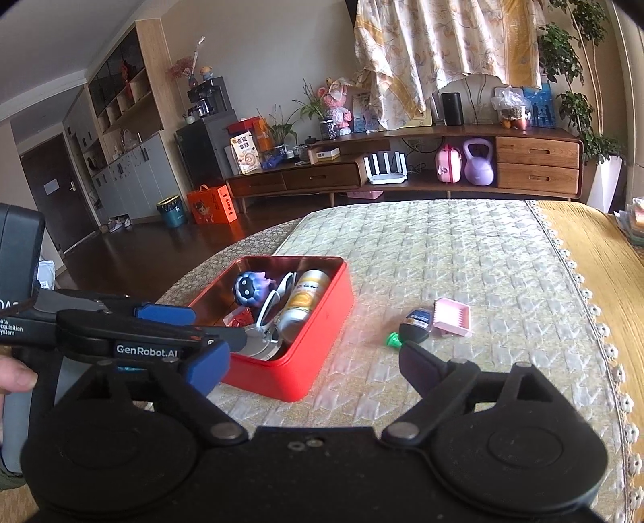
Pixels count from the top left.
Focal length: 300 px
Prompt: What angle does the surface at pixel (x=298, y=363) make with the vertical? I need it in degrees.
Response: 0

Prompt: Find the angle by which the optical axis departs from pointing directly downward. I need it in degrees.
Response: 61

